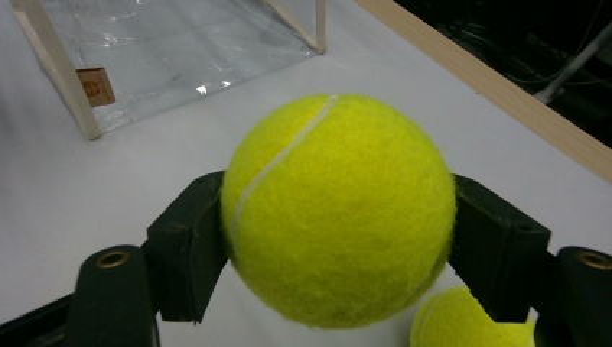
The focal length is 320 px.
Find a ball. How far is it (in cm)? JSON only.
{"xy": [339, 210], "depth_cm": 6.7}
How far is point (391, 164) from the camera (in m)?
0.07
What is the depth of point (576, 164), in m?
0.31
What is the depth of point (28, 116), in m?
0.26
